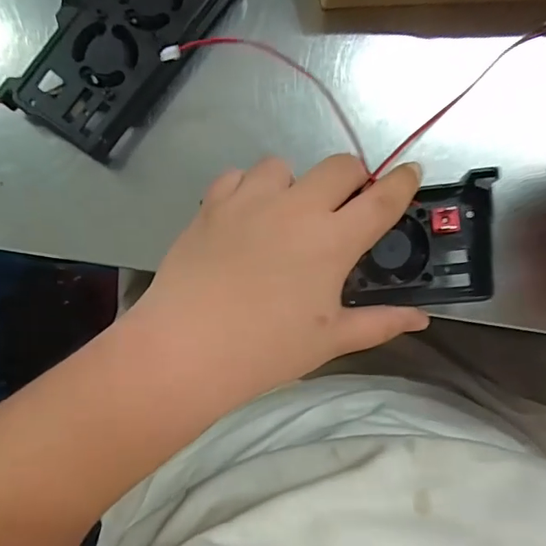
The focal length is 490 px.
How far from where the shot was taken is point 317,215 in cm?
22.0

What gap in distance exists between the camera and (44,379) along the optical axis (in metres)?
0.231

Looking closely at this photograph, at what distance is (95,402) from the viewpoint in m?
0.221

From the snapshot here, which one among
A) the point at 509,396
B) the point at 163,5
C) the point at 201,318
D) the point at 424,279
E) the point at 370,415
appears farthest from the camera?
the point at 509,396

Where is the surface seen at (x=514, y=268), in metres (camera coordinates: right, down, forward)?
(0.208, -0.003, 0.440)

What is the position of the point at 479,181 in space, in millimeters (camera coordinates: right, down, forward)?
(105, -46, 261)

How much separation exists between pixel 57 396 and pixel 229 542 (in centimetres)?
11.6

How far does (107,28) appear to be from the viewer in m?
0.277

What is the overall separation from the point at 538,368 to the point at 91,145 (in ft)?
1.302

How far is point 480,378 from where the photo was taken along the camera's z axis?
16.65 inches

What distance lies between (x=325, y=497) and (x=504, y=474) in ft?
0.338

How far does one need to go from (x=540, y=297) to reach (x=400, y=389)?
0.160m

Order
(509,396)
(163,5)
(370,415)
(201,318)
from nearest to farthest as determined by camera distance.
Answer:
(201,318) → (163,5) → (370,415) → (509,396)

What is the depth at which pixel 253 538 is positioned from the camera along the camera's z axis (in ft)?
0.827

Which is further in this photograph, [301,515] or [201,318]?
[301,515]

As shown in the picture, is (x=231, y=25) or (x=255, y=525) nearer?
(x=255, y=525)

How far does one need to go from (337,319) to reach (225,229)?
0.066 metres

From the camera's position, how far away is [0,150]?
29.6 centimetres

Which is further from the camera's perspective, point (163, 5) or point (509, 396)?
point (509, 396)

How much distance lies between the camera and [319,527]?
26.1cm

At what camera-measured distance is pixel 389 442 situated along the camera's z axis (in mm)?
297

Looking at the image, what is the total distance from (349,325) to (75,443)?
0.139 m

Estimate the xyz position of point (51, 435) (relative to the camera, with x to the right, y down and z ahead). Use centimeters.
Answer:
(-10.3, 7.6, 22.0)
